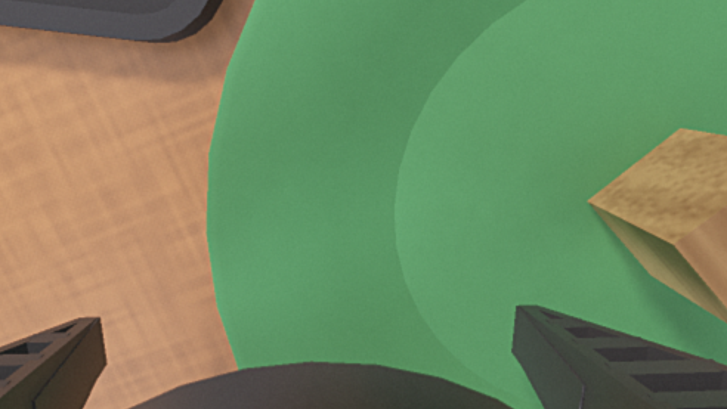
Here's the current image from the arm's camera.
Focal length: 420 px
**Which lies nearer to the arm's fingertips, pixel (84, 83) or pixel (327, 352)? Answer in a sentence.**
Out of pixel (84, 83) and pixel (327, 352), the TCP is closer to pixel (327, 352).

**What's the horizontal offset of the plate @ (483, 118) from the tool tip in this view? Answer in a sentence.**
The side offset from the fingertips to the plate works out to 4.9 centimetres right.

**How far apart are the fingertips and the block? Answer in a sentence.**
Measured from the fingertips, the block is 9.0 centimetres away.

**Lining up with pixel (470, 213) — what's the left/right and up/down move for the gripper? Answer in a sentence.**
The horizontal and vertical correction to target pixel (470, 213) is 4.7 centimetres right and 2.0 centimetres up.

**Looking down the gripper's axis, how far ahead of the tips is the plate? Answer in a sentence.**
To be level with the plate, the gripper must still advance 2.7 centimetres.

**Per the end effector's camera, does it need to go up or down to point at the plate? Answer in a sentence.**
To line up on the plate, the camera view shows the gripper should go up.

